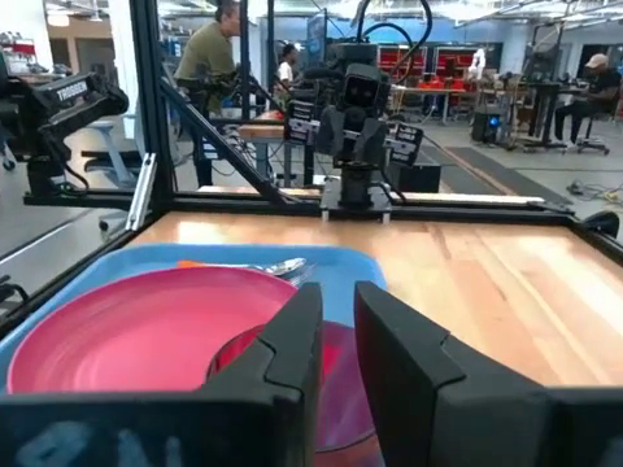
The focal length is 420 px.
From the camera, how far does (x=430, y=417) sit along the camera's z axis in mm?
61

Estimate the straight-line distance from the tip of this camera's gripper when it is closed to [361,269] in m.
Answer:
0.438

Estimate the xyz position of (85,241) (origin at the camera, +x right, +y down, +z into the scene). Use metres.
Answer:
(-1.574, 0.058, 2.848)

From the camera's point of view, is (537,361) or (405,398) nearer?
(405,398)

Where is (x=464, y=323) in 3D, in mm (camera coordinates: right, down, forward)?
(160, 94, 435)

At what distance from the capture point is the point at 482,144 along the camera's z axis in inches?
206.90

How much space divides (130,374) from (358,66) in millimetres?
453

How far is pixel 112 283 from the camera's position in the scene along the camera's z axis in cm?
42.5

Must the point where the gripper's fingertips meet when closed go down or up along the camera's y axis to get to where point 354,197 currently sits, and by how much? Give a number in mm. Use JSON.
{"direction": "up", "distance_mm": 83}

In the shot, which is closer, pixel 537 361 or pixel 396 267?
pixel 537 361

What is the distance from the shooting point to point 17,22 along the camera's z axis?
369.4cm

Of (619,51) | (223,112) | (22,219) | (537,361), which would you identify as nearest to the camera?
(537,361)

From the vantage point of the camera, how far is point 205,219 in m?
0.736

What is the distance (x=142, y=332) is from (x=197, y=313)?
0.058m

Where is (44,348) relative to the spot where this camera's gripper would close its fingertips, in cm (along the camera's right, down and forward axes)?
(-22.9, 7.6, 22.7)

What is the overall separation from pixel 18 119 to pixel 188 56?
1836mm

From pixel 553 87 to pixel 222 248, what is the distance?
16.993 feet

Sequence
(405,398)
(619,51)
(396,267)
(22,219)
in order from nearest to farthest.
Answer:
(405,398) < (396,267) < (22,219) < (619,51)

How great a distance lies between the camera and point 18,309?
430 millimetres

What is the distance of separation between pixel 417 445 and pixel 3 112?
2.872 feet

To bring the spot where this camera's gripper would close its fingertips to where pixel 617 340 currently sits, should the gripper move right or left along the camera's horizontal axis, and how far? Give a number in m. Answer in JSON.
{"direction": "right", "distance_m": 0.293}

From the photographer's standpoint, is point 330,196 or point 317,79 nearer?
point 317,79

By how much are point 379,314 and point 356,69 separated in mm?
524

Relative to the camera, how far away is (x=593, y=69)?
4.420 metres

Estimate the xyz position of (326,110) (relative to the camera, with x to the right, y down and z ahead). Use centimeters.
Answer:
(2.0, -16.4, 55.5)

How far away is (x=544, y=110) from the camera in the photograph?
15.622 ft

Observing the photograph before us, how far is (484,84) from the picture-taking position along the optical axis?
4882mm
